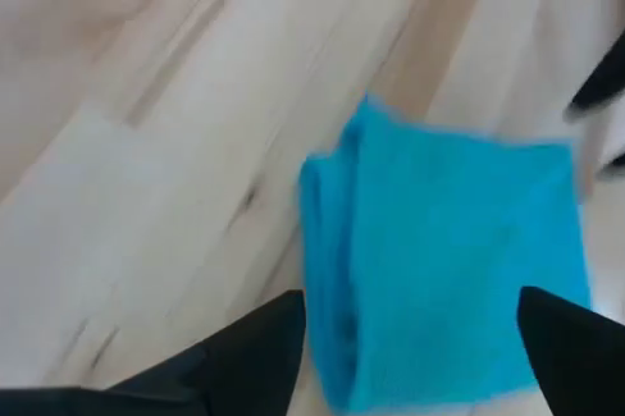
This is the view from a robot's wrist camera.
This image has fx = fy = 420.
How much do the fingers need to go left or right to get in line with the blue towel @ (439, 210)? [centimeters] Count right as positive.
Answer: 2.3
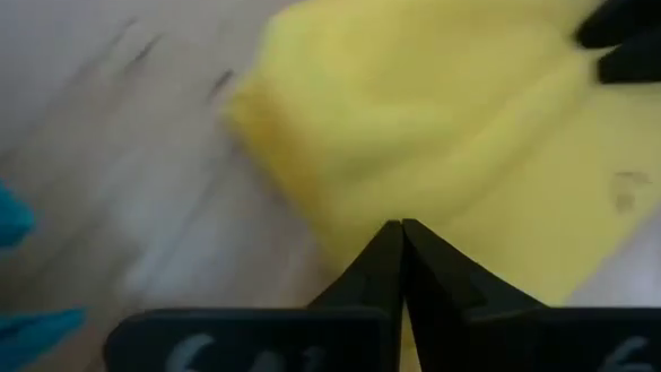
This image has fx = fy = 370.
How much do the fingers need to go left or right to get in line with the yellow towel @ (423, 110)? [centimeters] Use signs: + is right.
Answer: 1.1
